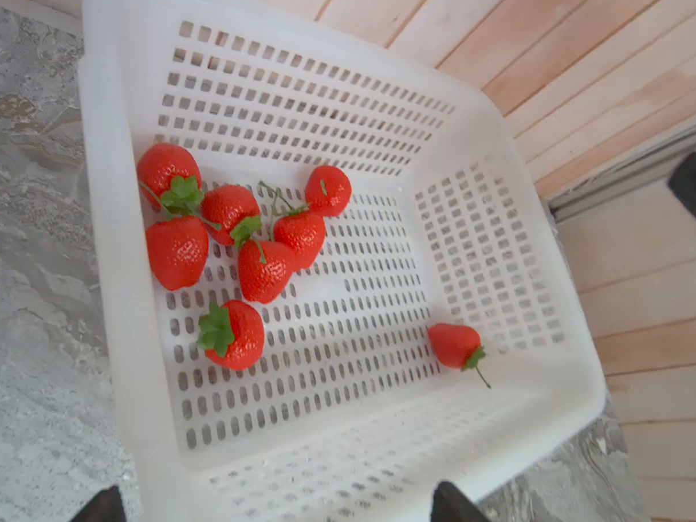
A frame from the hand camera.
How far away from the viewer does point x=462, y=404 sit (centimeters)? A rough figure will do. Tell me briefly.
=> From the lens, point x=462, y=404 is about 31 cm away.
Do you have the strawberries in sight? Yes or no?
=> yes
